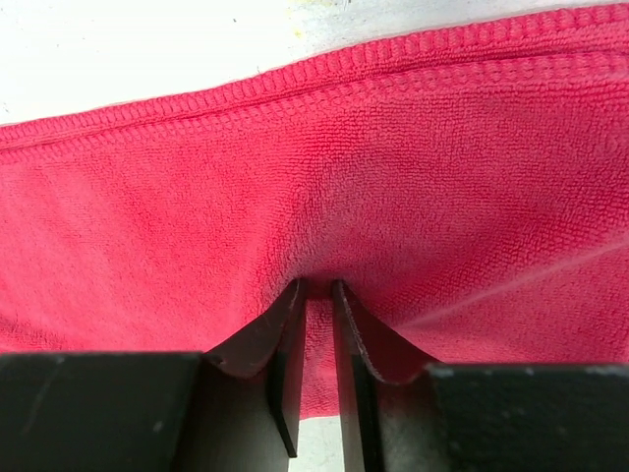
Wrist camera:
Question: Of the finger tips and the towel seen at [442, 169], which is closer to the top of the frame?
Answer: The towel seen at [442, 169]

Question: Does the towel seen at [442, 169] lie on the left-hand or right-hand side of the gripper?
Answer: Right

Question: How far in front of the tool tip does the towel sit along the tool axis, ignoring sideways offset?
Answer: 1.3 cm

